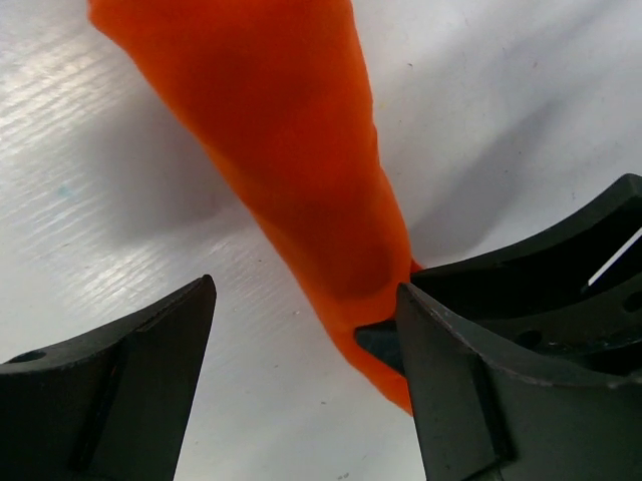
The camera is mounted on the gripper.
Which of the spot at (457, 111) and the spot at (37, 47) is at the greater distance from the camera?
The spot at (457, 111).
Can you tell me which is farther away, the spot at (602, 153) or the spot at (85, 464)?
The spot at (602, 153).
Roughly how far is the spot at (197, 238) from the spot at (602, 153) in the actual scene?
About 27.0 centimeters.
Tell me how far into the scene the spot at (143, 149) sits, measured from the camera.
About 15.7 centimeters.
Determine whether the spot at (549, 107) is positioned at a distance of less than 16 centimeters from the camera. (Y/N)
N.
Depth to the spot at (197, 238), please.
About 18.0 centimeters.
